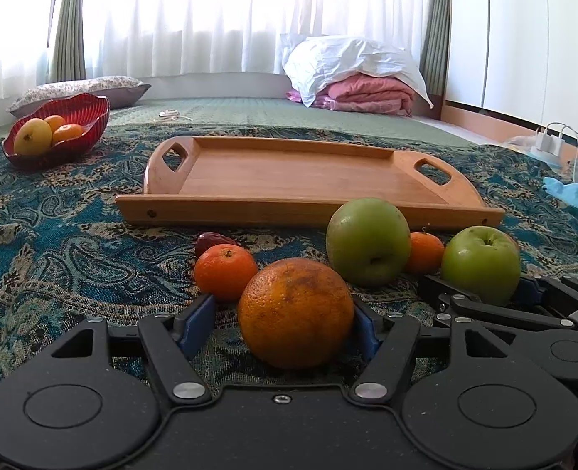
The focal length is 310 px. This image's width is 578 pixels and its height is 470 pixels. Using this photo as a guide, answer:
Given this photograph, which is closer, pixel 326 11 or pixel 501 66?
pixel 501 66

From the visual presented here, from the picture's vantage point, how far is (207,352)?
13.4cm

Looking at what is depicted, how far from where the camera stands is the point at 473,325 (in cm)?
8.7

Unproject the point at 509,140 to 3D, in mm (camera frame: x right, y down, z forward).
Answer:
(994, -412, 1086)

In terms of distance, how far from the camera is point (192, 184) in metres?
0.311

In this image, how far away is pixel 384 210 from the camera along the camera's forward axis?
191 mm

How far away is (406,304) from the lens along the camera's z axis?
0.182 meters

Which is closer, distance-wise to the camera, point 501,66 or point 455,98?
point 501,66

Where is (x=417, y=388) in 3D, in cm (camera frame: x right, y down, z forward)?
(2.9, 3.5, 6.0)

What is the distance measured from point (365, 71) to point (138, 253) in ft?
4.931

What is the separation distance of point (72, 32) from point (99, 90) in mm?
596

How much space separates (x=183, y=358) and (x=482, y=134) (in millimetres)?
1722

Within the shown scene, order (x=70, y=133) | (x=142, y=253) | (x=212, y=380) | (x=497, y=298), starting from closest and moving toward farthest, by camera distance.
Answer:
(x=212, y=380) → (x=497, y=298) → (x=142, y=253) → (x=70, y=133)

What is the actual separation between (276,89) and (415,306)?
1.751 meters

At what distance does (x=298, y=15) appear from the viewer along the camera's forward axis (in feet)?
4.800

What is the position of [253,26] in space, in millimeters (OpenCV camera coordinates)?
(-195, -1168, 1456)

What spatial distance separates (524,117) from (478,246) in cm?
139.3

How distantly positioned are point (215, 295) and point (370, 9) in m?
2.016

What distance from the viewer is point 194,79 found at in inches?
61.64

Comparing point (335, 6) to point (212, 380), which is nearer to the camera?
point (212, 380)

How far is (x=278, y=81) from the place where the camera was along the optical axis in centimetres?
165.4

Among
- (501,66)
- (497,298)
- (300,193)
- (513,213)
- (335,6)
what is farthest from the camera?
(335,6)

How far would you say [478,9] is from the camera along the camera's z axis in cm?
110.4
